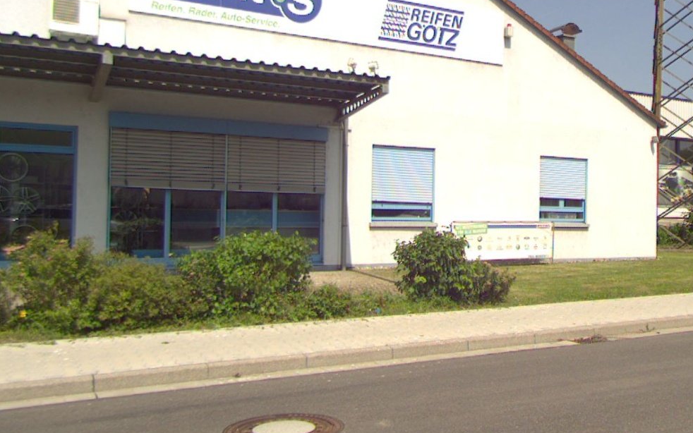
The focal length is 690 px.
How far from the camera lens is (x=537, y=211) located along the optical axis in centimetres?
1864

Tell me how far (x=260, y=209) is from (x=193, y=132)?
7.59 ft

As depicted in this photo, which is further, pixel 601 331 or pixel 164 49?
pixel 164 49

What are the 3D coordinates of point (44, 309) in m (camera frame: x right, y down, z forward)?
(-3.35, 1.00, 8.33)

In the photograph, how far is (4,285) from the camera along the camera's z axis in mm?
8450

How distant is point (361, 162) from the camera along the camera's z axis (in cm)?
1622

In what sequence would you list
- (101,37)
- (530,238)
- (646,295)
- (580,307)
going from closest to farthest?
(580,307), (646,295), (101,37), (530,238)

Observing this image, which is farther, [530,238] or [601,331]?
[530,238]

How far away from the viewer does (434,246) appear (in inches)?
408

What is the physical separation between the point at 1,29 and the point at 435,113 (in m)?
9.42

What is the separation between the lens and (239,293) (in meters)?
9.58

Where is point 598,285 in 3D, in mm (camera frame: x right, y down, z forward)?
(4618, 1212, 12299)

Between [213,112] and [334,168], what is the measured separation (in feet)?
9.55

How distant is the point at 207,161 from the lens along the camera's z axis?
14754 millimetres

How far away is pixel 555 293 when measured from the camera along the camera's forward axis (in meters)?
11.4

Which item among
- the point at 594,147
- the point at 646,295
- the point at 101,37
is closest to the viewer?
the point at 646,295

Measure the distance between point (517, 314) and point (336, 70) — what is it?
8.33m

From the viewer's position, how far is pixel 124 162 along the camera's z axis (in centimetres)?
1415

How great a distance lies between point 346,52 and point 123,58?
5285mm

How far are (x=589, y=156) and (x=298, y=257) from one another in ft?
39.4

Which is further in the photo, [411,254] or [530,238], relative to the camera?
[530,238]

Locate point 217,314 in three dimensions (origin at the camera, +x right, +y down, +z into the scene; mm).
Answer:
(-1613, 1200, 9217)

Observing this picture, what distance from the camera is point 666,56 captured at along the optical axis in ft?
88.7
